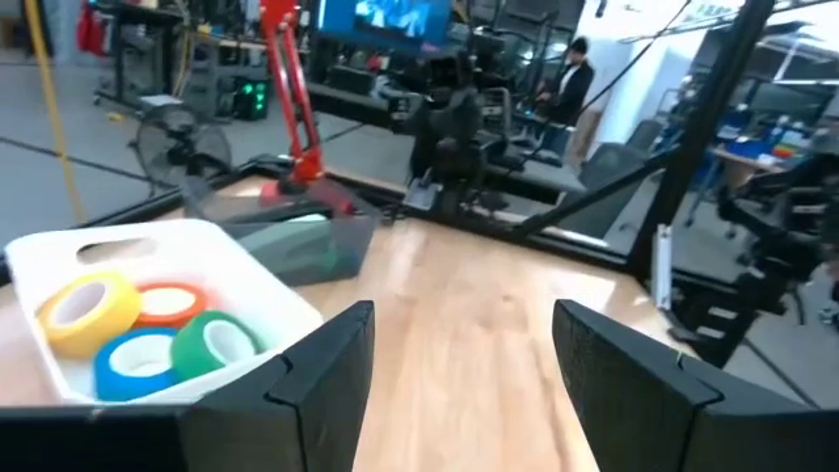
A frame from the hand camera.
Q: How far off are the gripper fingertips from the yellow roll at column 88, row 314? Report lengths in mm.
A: 320
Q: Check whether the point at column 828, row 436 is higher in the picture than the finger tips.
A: no
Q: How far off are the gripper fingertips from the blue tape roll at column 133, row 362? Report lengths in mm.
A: 296
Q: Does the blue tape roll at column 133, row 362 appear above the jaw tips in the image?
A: no
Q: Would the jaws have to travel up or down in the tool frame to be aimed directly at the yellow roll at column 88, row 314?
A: down
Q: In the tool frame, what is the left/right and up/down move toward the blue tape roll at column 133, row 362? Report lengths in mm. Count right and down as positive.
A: -217, 128
